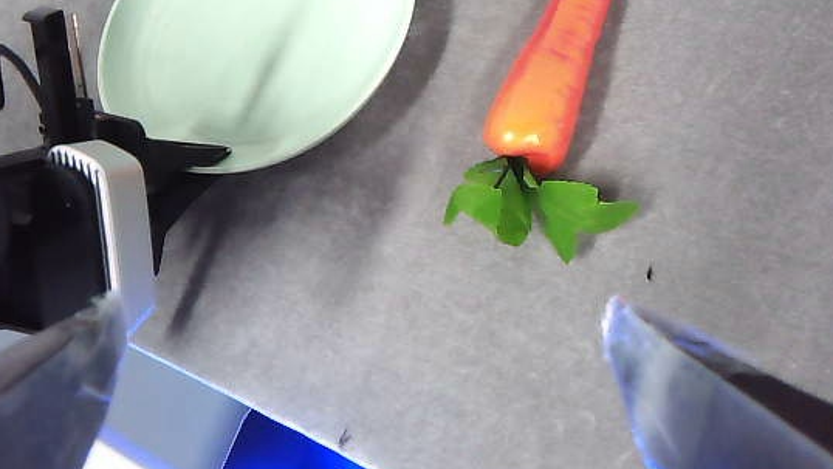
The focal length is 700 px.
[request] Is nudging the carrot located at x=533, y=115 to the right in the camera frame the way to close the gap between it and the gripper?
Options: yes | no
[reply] no
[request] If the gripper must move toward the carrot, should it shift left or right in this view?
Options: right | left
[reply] right
